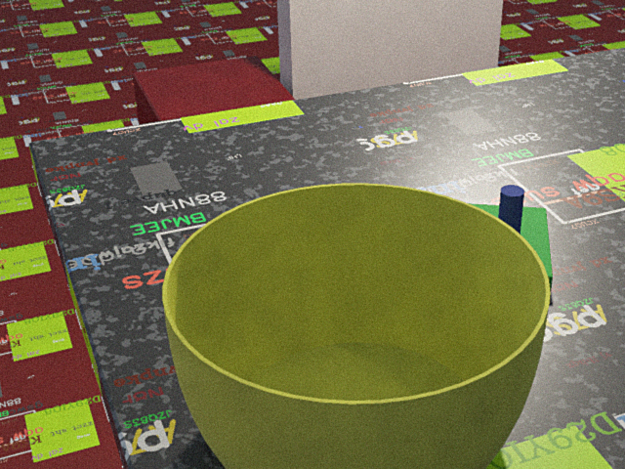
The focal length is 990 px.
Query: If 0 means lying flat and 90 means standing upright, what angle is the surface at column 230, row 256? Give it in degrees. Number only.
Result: 86
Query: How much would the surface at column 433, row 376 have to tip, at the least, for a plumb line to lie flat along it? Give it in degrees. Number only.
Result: 90
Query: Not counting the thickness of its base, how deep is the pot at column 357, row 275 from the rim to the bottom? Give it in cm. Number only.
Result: 9
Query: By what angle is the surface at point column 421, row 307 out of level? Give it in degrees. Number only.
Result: 69
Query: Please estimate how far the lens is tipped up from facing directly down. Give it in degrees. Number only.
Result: 58
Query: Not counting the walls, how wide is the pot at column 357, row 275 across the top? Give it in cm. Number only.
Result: 17
